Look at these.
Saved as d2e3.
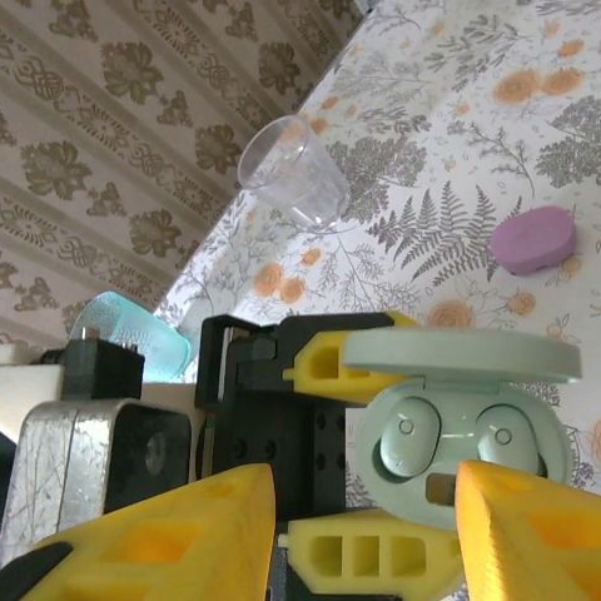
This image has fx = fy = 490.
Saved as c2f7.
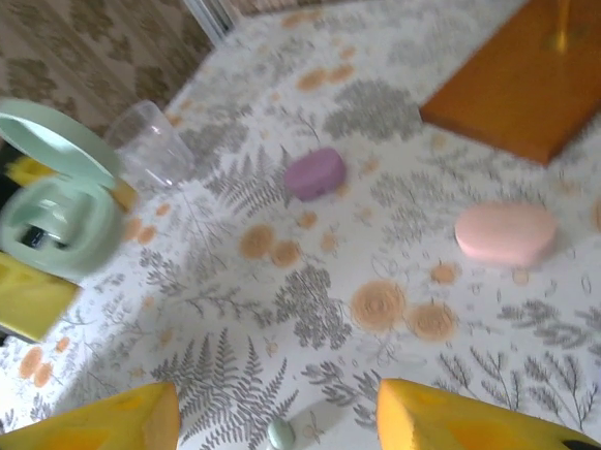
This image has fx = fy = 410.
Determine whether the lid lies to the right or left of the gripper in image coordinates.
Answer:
left
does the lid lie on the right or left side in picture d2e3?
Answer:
right
